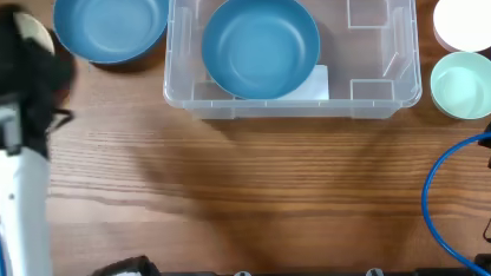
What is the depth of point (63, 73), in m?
0.638
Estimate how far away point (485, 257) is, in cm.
70.9
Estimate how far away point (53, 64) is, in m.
0.632
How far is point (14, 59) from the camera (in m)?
0.514
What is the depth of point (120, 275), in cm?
66.9
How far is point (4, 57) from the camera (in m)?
0.495
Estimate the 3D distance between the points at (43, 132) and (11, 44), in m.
0.102
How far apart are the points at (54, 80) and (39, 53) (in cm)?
3.6
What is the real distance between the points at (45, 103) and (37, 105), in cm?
2.1
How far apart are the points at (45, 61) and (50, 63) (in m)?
0.005
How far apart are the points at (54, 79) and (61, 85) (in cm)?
1.1
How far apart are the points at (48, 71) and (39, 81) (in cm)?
9.0
